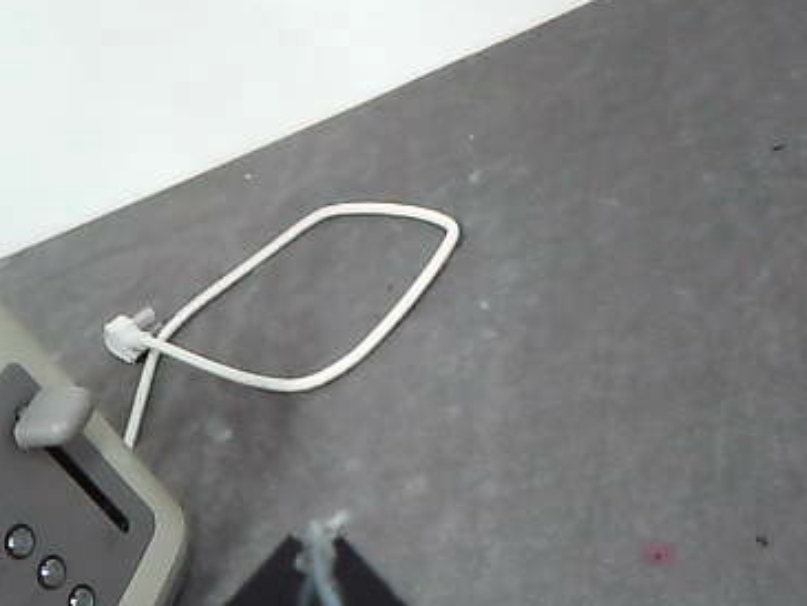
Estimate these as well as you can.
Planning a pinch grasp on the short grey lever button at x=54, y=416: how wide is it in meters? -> about 0.033 m
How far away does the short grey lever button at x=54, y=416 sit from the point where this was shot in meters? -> about 0.388 m
